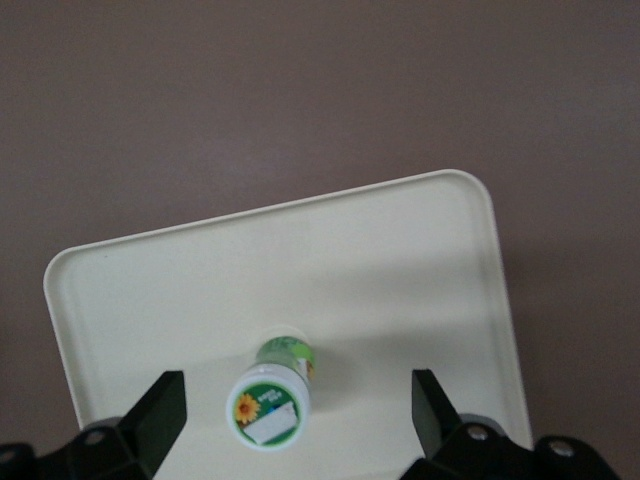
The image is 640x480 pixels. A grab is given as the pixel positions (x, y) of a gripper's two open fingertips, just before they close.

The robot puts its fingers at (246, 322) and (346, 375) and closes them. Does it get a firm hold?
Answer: No

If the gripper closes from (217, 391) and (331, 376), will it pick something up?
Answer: Yes

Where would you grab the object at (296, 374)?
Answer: [[225, 374], [323, 412]]

